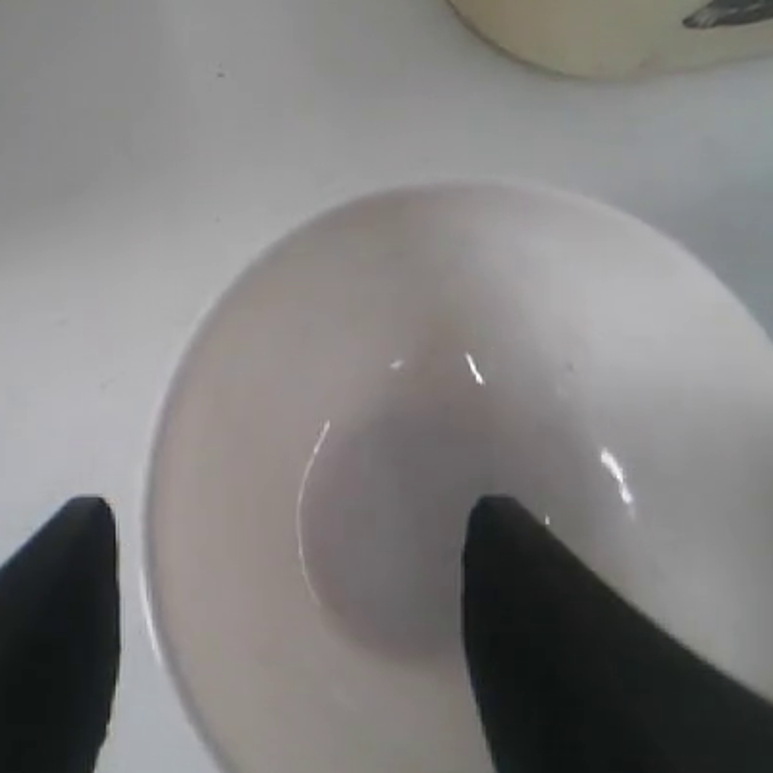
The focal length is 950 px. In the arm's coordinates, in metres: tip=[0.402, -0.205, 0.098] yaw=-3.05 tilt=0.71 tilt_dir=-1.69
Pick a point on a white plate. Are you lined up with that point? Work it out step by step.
White plate: pixel (440, 346)
Where the gripper would land if lowered vertically: (225, 589)
Error right in the image ≈ 0.047 m
Error up in the image ≈ 0.053 m
Image right, in the arm's axes = (cos(yaw), sin(yaw)) = (cos(-3.05), sin(-3.05)) = (-0.996, -0.091)
Image up, in the arm's axes = (-sin(yaw), cos(yaw)) = (0.091, -0.996)
Move = error right × image right + error up × image up = 0.047 × (-0.996, -0.091) + 0.053 × (0.091, -0.996) = (-0.042, -0.057) m
Goal = tip + move = (0.402, -0.205) + (-0.042, -0.057) = (0.360, -0.262) m
Distance to move = √((-0.042)² + (-0.057)²) = 0.071 m
Lined up (within 0.02 m)? 0.071 ≥ 0.02, so no
